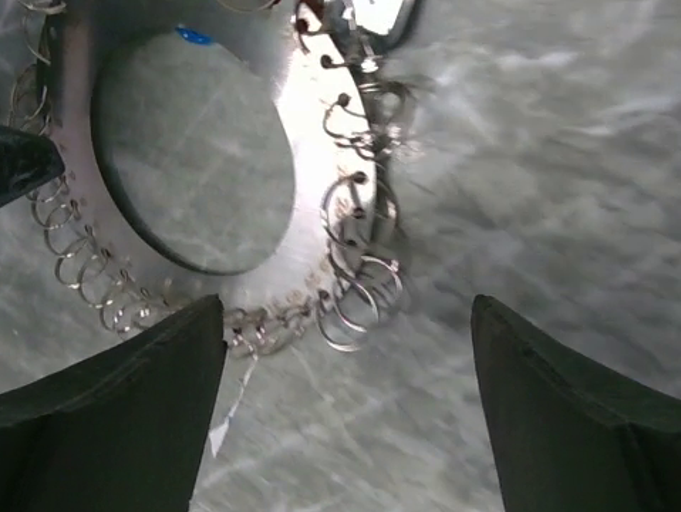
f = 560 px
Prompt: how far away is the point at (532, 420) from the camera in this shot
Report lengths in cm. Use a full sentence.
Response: From the viewpoint of this photo, the point at (532, 420) is 9.4 cm away.

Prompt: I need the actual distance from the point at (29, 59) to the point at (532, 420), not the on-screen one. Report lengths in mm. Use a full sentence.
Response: The actual distance between the point at (29, 59) and the point at (532, 420) is close to 223 mm.

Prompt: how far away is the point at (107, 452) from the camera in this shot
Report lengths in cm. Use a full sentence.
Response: From the lens, the point at (107, 452) is about 8.5 cm away.

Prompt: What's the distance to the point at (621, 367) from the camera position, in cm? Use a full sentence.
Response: Relative to the camera, the point at (621, 367) sits at a depth of 15.4 cm.

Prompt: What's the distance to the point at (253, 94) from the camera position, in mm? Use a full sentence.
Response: From the viewpoint of this photo, the point at (253, 94) is 177 mm away.

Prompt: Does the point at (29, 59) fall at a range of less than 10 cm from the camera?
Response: no

